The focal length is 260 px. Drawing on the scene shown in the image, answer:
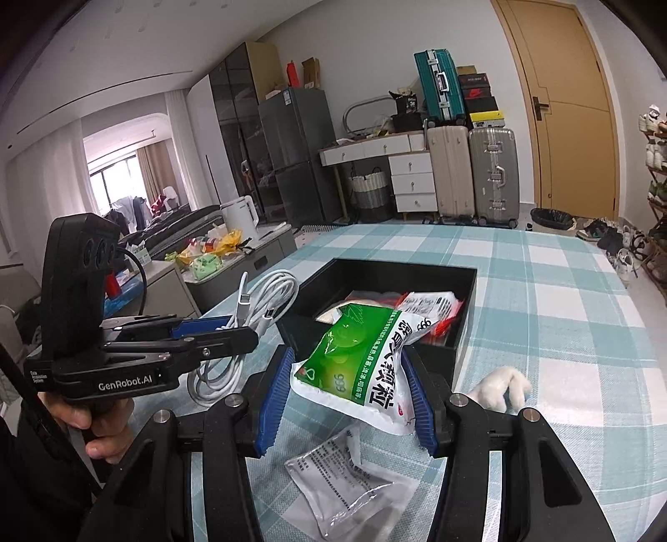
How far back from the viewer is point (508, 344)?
0.740ft

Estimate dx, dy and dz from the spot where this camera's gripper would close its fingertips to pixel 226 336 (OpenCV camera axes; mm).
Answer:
(-78, -6, 23)

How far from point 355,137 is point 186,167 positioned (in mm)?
2457

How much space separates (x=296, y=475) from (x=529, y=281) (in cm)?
37.7

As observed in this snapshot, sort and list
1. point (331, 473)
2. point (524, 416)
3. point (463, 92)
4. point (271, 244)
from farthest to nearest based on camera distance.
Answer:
point (463, 92)
point (271, 244)
point (331, 473)
point (524, 416)

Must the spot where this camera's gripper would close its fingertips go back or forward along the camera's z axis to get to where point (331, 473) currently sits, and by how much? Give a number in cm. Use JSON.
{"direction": "forward", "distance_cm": 2.4}

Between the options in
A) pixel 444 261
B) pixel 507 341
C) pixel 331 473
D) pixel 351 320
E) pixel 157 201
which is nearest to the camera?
pixel 351 320

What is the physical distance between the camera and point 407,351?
0.351ft

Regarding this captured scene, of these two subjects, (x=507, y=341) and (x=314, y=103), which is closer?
(x=507, y=341)

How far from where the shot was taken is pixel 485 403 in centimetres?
15.3

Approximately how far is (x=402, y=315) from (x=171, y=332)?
17.3 centimetres

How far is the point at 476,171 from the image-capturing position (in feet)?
4.928

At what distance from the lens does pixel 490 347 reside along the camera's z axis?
0.230m

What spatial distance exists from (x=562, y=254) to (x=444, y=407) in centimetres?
46.3

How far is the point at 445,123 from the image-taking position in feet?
4.780

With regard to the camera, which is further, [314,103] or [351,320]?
[314,103]

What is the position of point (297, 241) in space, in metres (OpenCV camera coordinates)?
(-0.421, -0.421, 2.201)

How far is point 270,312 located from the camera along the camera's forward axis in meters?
0.189

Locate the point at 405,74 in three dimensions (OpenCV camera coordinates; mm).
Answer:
(528, -1888, 1615)

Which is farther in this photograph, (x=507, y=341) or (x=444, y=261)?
(x=444, y=261)

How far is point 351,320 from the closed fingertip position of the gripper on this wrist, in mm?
21

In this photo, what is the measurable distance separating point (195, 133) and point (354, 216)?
8.687 feet

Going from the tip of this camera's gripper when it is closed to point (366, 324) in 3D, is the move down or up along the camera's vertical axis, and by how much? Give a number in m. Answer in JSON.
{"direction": "up", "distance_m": 0.019}

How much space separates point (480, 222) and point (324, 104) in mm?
1887

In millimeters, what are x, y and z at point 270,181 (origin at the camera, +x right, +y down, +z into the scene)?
(-831, -1195, 2576)

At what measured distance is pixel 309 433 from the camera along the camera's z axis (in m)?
0.193

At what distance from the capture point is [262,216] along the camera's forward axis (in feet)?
9.846
